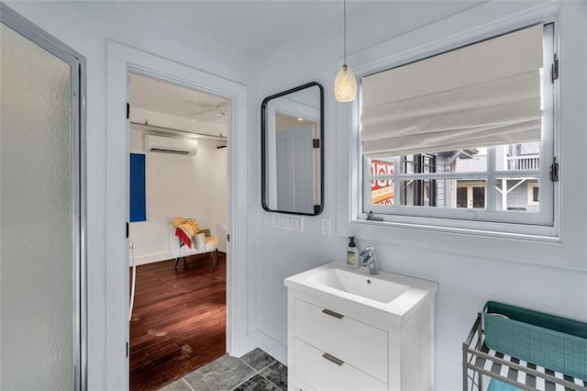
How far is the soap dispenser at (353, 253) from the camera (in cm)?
162.0
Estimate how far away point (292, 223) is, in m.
2.01
